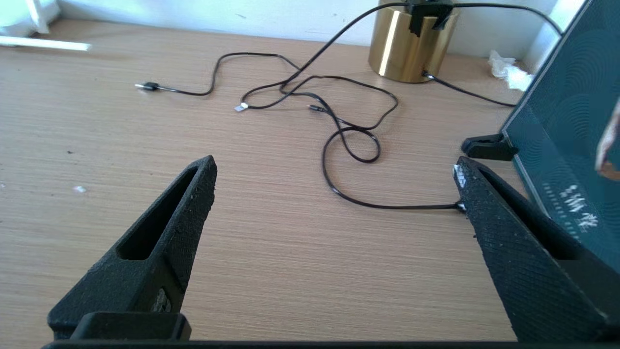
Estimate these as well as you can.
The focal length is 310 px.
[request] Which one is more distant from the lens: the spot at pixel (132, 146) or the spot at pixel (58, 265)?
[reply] the spot at pixel (132, 146)
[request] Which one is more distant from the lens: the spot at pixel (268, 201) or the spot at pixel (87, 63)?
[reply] the spot at pixel (87, 63)
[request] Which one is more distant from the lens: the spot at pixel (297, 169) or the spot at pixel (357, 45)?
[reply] the spot at pixel (357, 45)
